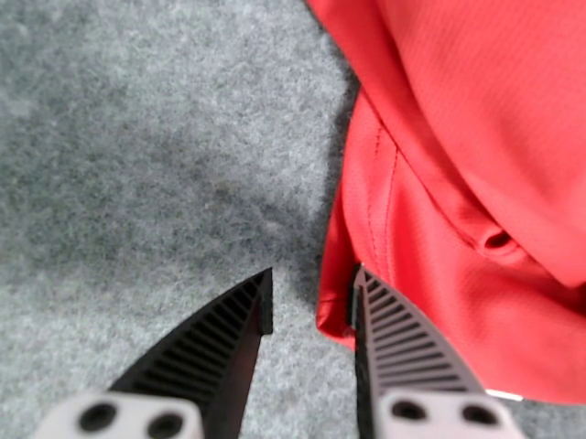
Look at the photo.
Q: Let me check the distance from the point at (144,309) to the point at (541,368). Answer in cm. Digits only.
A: 12.8
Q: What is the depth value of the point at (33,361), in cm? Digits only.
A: 13.2
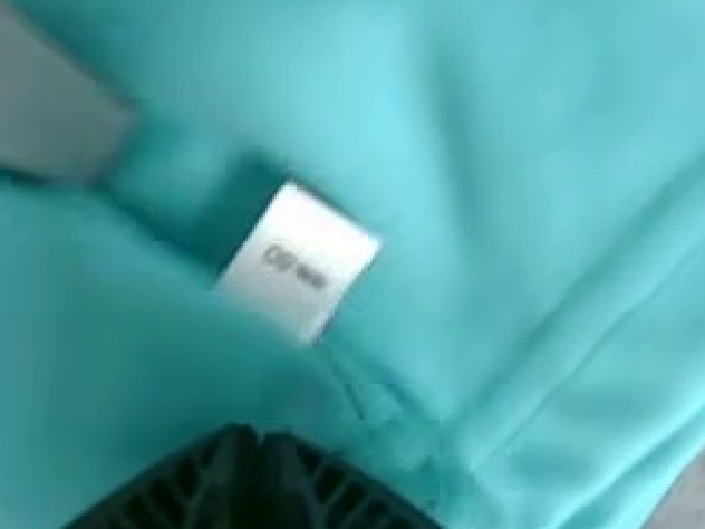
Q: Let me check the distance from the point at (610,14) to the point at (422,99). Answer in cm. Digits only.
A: 2.8
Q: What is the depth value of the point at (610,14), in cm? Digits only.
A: 13.6
